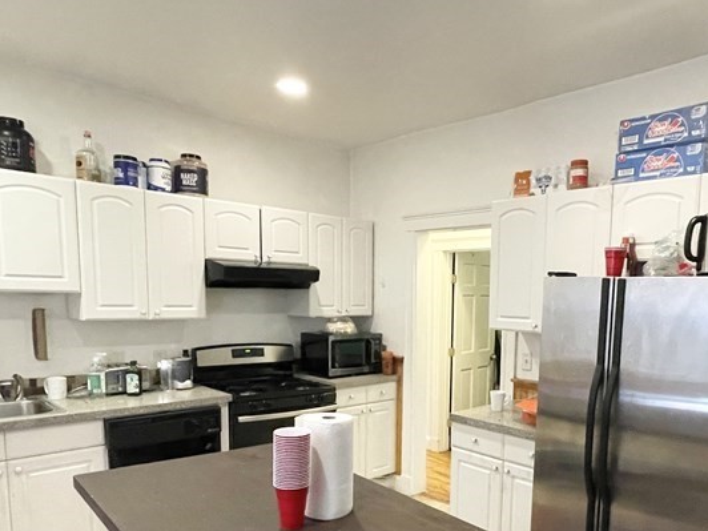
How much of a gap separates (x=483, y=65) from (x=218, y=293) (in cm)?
234

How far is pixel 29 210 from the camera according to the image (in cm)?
320

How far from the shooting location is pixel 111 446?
9.77ft

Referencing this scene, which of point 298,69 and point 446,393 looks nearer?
point 298,69

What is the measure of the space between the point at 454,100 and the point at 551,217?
103cm

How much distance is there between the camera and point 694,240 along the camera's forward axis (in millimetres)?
2026

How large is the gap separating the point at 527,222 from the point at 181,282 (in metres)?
2.14

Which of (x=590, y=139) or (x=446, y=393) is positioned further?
(x=446, y=393)

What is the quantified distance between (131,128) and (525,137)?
2388 mm

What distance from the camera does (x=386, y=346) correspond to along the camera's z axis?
4.36 m

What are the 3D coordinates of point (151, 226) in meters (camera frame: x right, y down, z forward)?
(-1.14, -0.18, 3.55)

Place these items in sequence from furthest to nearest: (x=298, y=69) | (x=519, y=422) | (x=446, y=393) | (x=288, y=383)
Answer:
(x=446, y=393)
(x=288, y=383)
(x=298, y=69)
(x=519, y=422)

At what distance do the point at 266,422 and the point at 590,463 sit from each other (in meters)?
2.12

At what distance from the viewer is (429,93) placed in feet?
11.0

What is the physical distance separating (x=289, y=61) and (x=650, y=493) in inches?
103

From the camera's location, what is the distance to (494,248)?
10.1ft

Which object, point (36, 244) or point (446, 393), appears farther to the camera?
point (446, 393)

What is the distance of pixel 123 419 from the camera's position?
9.94ft

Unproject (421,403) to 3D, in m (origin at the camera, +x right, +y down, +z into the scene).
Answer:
(0.55, 1.09, 4.11)

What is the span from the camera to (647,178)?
2388mm

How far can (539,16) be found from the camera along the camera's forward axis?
2.37 meters

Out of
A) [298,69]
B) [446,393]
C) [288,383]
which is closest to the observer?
[298,69]

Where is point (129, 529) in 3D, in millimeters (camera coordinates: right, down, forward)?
(-542, 662, 1372)
